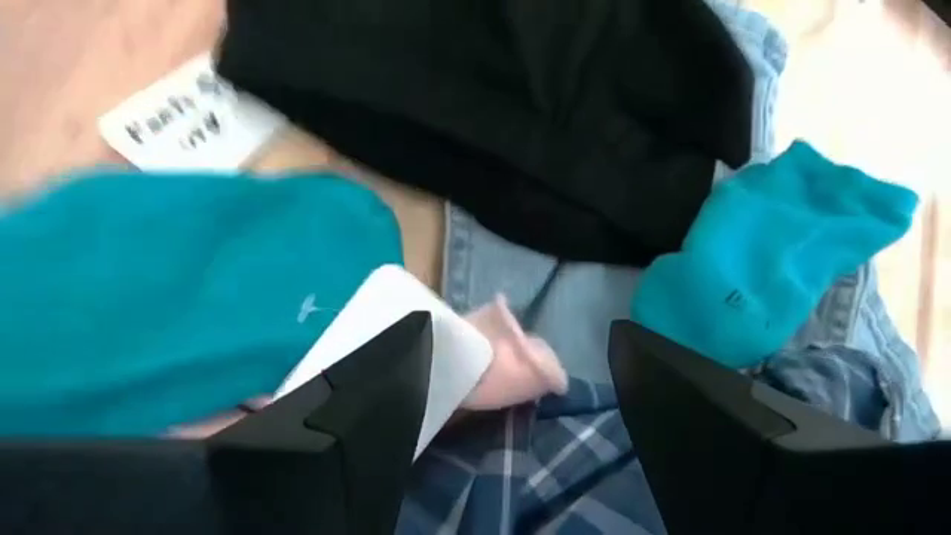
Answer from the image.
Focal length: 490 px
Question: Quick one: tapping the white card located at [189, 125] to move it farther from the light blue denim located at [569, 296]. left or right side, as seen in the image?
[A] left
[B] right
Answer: [B] right

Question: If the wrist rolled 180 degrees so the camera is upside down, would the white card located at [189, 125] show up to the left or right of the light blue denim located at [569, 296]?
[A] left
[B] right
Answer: [B] right

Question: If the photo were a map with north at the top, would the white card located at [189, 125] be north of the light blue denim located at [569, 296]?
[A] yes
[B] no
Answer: [A] yes

